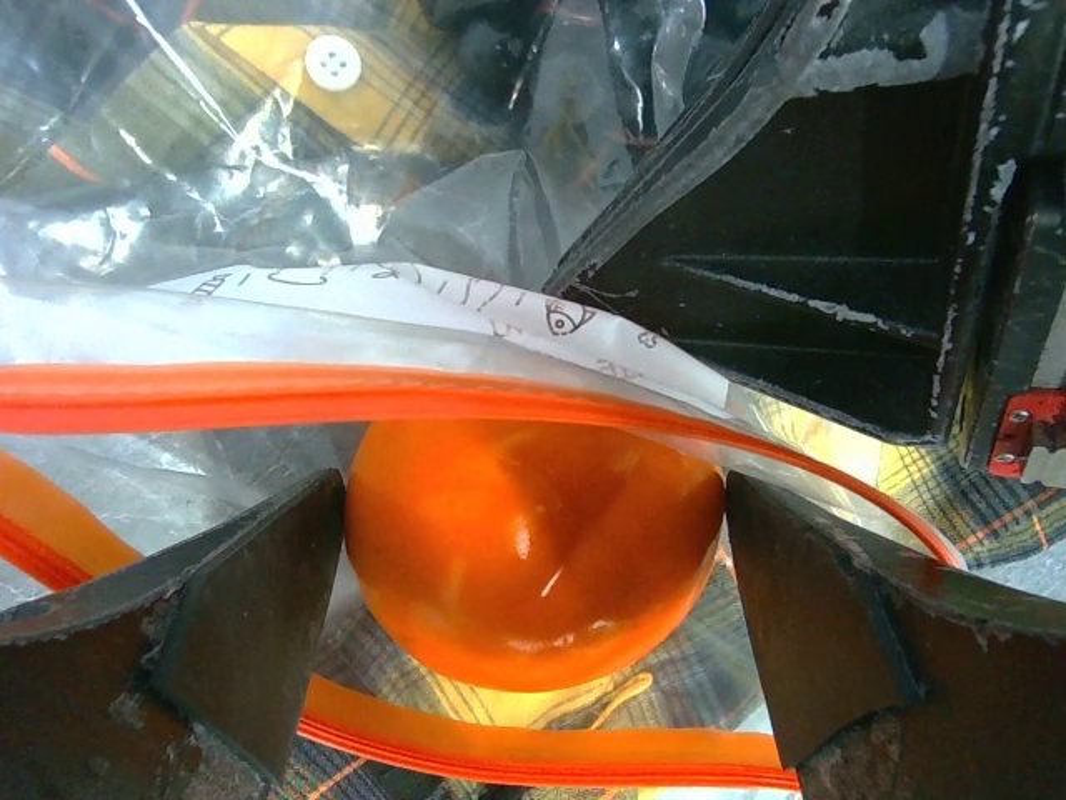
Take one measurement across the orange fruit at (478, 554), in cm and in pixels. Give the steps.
True size ≈ 7.1 cm
Endpoints: (348, 547), (710, 567)
Size in pixels = √((710 - 348)² + (567 - 547)²) = 363 px
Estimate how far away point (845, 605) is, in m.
0.091
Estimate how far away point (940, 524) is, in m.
0.211
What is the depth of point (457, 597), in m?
0.114
